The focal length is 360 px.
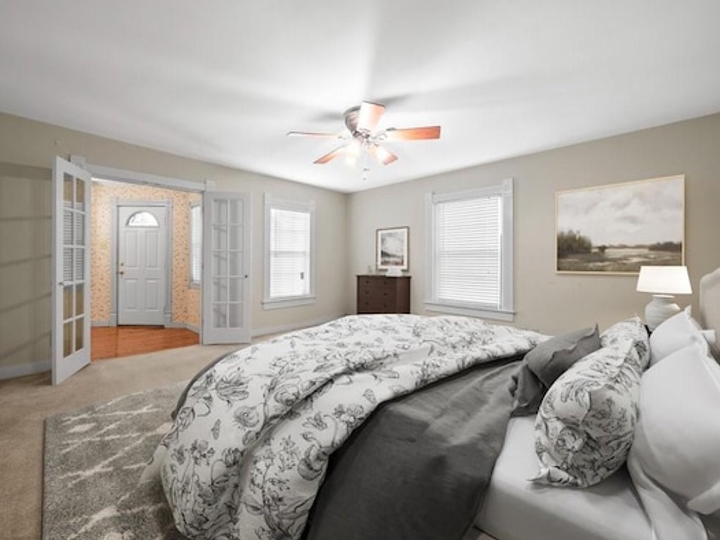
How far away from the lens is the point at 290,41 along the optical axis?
2157mm

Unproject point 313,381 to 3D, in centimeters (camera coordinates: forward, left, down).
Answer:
(127, 17, 40)

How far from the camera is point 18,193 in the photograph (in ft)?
10.6

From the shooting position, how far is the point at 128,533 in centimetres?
142

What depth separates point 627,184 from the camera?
3.76 metres

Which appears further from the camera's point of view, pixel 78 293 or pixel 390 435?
pixel 78 293

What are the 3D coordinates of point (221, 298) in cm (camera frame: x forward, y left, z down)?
(477, 189, 38)

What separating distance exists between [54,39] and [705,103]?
4.86 meters

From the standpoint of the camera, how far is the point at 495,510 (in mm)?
1003

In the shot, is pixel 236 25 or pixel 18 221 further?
pixel 18 221

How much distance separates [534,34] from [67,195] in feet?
13.5

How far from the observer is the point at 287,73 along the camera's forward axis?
8.19ft

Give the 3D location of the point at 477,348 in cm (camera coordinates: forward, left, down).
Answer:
(182, -58, 39)

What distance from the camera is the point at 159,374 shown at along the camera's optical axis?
3.42 metres

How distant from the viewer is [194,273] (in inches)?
230

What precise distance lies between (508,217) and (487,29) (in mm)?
2826

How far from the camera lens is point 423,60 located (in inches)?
93.7

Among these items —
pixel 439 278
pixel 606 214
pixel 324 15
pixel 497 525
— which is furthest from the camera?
pixel 439 278

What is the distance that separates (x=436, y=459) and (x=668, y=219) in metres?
3.85

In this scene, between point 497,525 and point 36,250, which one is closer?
point 497,525

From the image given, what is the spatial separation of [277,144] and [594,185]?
3436 millimetres

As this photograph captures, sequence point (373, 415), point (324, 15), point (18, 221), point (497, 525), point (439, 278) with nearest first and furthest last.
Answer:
point (497, 525) → point (373, 415) → point (324, 15) → point (18, 221) → point (439, 278)

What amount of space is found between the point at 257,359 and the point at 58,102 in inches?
122
